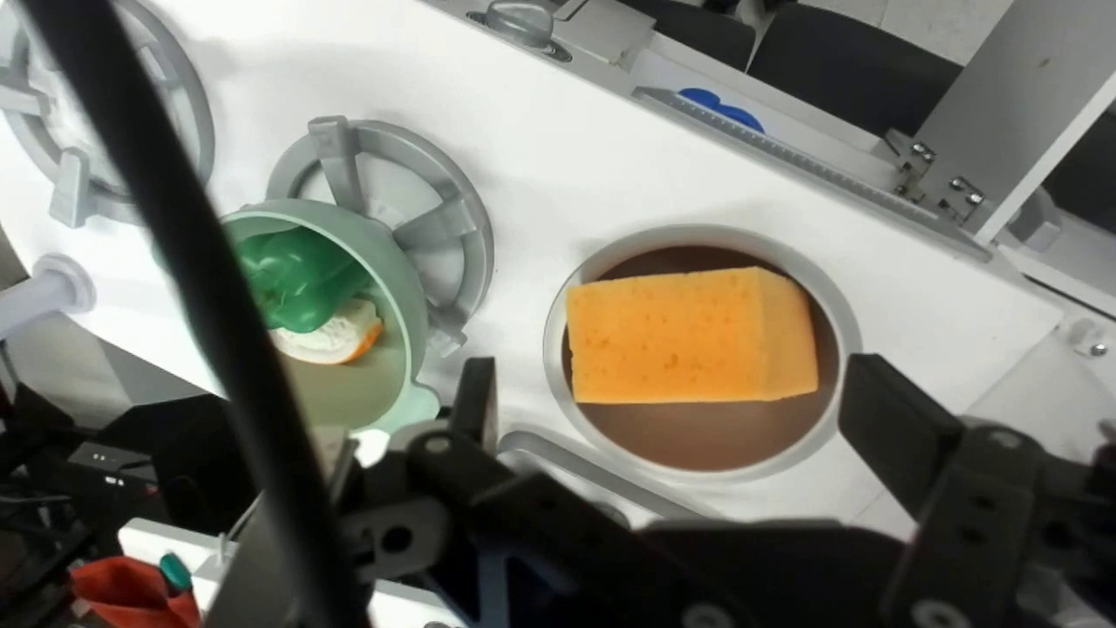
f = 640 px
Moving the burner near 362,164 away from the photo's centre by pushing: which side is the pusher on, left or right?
right

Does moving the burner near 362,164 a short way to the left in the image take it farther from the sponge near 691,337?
yes

